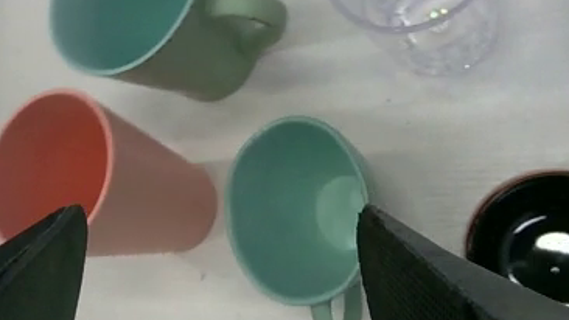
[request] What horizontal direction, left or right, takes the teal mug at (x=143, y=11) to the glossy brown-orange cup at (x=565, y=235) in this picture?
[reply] right
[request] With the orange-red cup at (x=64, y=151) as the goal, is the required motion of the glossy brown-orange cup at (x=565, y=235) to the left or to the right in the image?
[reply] left
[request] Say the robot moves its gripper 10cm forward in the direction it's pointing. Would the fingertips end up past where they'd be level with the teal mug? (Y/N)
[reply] N
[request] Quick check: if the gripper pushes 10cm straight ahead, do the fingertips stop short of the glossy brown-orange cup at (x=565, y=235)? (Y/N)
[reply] N
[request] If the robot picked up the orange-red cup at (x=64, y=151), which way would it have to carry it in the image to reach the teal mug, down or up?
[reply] up
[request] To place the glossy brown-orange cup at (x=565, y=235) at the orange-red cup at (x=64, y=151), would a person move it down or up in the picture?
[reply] up
